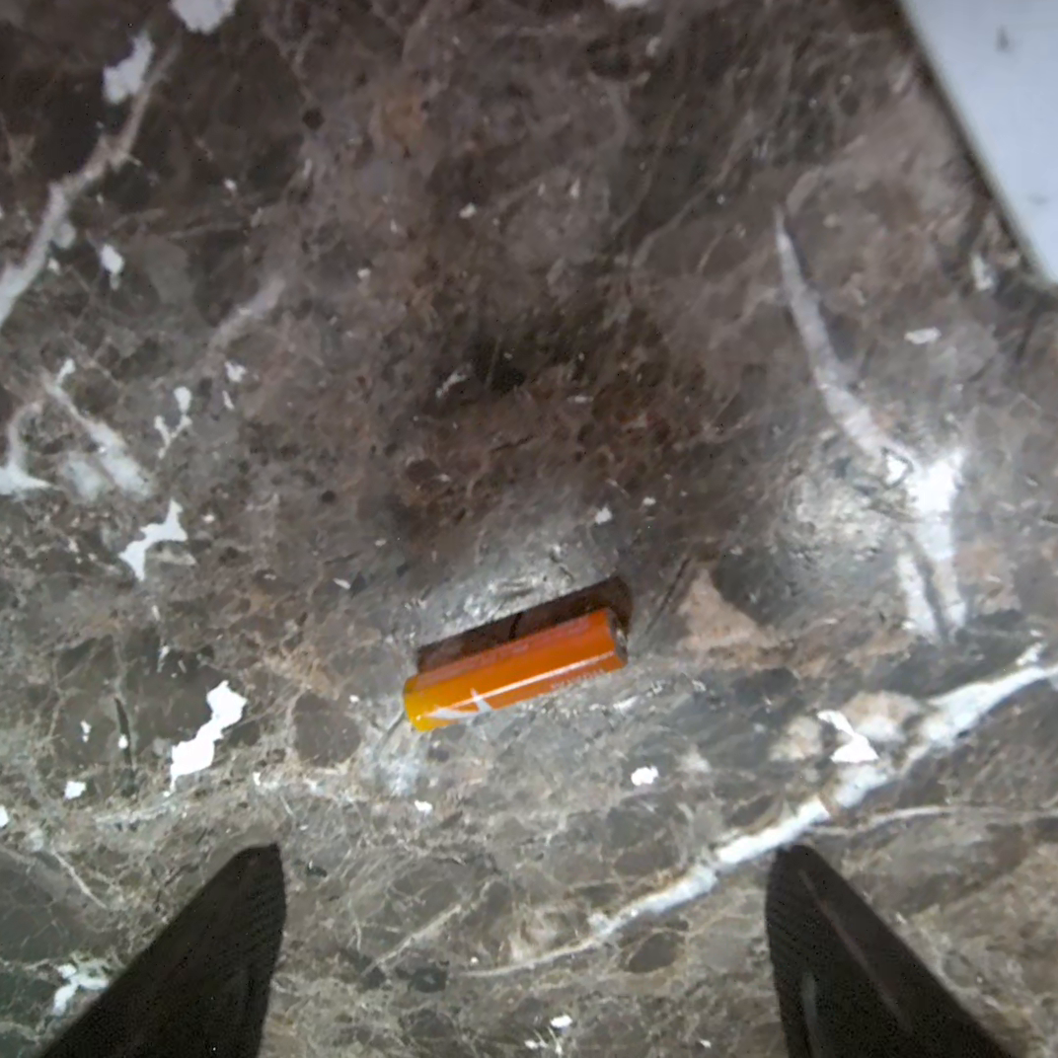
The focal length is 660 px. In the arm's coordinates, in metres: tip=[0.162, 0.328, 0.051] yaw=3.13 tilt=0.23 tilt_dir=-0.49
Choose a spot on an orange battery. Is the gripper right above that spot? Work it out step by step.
Orange battery: pixel (511, 673)
Going straight down, the gripper lands at: (561, 687)
Offset right in the image ≈ -0.008 m
Offset up in the image ≈ 0.008 m
Image right, in the arm's axes = (cos(yaw), sin(yaw)) = (cos(3.13), sin(3.13)) = (-1.000, 0.012)
Image up, in the arm's axes = (-sin(yaw), cos(yaw)) = (-0.012, -1.000)
Move = offset right * image right + offset up * image up = -0.008 * (-1.000, 0.012) + 0.008 * (-0.012, -1.000) = (0.008, -0.008) m
New position = tip + move = (0.162, 0.328) + (0.008, -0.008) = (0.170, 0.320) m
Distance to move = sqrt(0.008^2 + (-0.008)^2) = 0.011 m
Lined up (within 0.02 m)? 0.011 < 0.02, so yes
